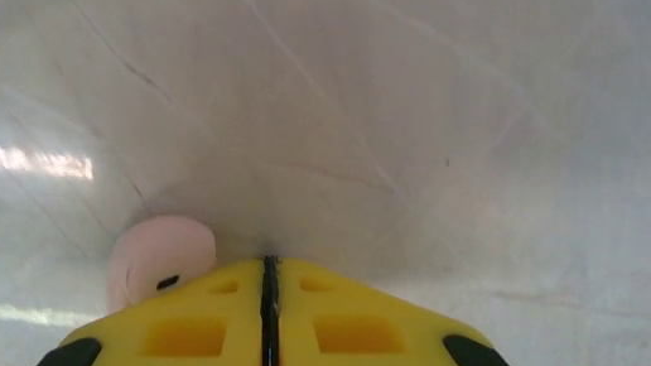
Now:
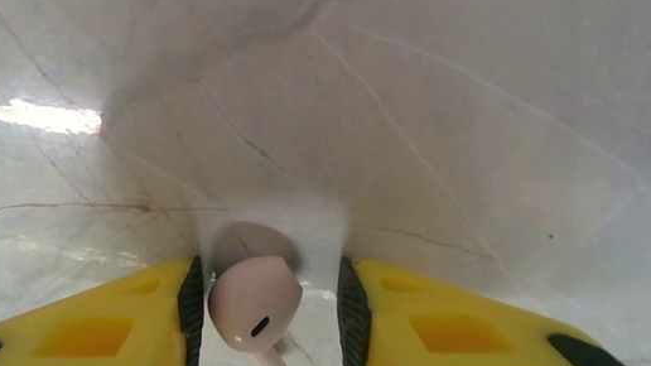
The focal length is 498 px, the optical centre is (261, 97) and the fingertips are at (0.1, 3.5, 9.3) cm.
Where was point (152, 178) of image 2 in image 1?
[29, 115]
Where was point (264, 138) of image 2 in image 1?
[147, 63]
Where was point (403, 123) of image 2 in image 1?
[288, 40]
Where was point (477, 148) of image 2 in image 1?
[365, 67]
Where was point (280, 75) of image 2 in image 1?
out of view
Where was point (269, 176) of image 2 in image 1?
[156, 106]
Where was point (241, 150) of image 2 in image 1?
[124, 78]
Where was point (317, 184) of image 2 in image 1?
[207, 113]
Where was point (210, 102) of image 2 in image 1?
[86, 24]
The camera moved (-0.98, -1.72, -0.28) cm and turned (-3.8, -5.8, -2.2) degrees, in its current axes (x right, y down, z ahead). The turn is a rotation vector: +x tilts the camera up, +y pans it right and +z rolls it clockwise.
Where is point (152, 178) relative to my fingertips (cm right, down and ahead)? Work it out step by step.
Match in image 1: (29, 115)
Lens distortion: small
Without the rotation = (29, 115) rotated by (3.8, 5.8, 2.2) degrees = (88, 74)
Disparity in y = 74 - 178 = -104 px
Pixels from centre = 74 - 97 = -23 px
Depth = (focal length × move down - pixels from centre × move ahead) / disparity = (498 × (-1.72) - (-23) × (-0.28)) / (-104) = (-856.56 - 6.44) / (-104) = -863 / (-104) = 8.3 cm
Right of the camera = (x - centre x) × depth / focal length = (152 - 261) × 8.3 / 498 = -1.8 cm
Down from the camera = (y - centre y) × depth / focal length = (178 - 97) × 8.3 / 498 = 1.4 cm
Offset = (right, down, depth) - fingertips = (-1.8, 1.4, 8.3) - (0.1, 3.5, 9.3) = (-1.9, -2.1, -1.0) cm
Between the fingers? no
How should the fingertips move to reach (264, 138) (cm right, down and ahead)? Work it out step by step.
Match in image 1: (147, 63)
Lens distortion: small
Without the rotation = (147, 63) rotated by (3.8, 5.8, 2.2) degrees = (200, 27)
Disparity in y = 27 - 138 = -111 px
Pixels from centre = 27 - 97 = -70 px
Depth = (focal length × move down - pixels from centre × move ahead) / disparity = (498 × (-1.72) - (-70) × (-0.28)) / (-111) = (-856.56 - 19.6) / (-111) = -876.16 / (-111) = 7.9 cm
Right of the camera = (x - centre x) × depth / focal length = (264 - 261) × 7.9 / 498 = 0.0 cm
Down from the camera = (y - centre y) × depth / focal length = (138 - 97) × 7.9 / 498 = 0.7 cm
Offset = (right, down, depth) - fingertips = (0.0, 0.7, 7.9) - (0.1, 3.5, 9.3) = (-0.1, -2.8, -1.4) cm
Between the fingers? no
